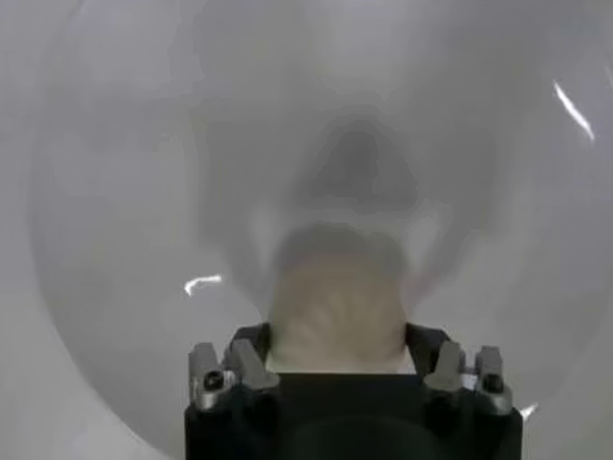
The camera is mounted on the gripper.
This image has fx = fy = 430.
pixel (556, 327) ↔ pixel (255, 320) distance (inches): 7.2
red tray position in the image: Red tray not found.
pixel (124, 242) distance from viewpoint (inches): 8.9
